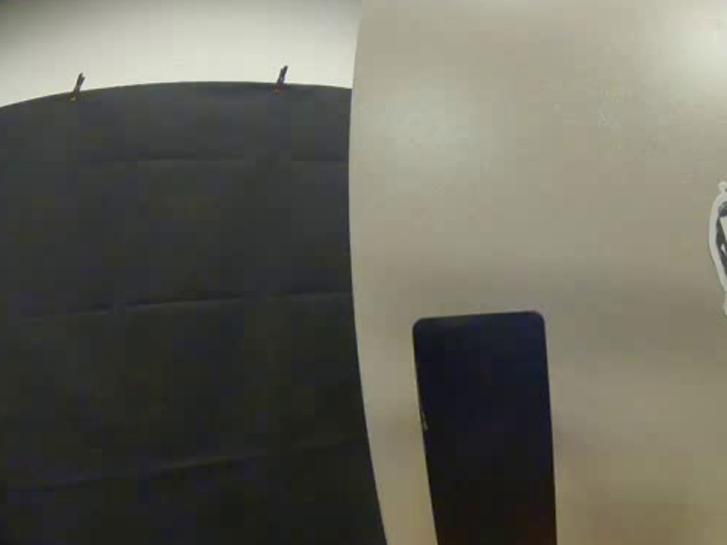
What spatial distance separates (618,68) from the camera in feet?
0.466

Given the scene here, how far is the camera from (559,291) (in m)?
0.134

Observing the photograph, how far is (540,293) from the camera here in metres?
0.137

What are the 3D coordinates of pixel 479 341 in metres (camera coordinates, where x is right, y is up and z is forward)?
(0.027, -0.018, 0.106)

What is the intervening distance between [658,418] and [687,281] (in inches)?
1.92

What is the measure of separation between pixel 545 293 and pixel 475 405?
52mm

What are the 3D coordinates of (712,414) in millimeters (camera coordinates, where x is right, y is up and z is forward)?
(99, -42, 102)

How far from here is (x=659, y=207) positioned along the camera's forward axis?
0.126 metres

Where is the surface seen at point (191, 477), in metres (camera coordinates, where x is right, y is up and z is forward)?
(-0.256, -0.290, 0.567)

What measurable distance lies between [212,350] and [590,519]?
1.932 feet

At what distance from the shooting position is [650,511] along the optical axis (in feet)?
0.340

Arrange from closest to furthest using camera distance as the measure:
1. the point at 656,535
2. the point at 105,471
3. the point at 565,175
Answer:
1. the point at 656,535
2. the point at 565,175
3. the point at 105,471

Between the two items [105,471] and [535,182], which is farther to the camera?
[105,471]

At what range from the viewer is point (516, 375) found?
102 mm

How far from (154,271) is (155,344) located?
113mm

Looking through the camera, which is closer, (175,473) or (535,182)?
(535,182)

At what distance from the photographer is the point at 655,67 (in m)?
0.135

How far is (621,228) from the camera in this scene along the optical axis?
13.0 cm

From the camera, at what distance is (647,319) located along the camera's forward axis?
12.0 cm

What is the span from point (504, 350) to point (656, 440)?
0.062 metres

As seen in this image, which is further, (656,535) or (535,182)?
(535,182)

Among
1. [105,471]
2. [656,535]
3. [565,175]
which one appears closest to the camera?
[656,535]

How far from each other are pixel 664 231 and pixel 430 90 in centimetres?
10.4
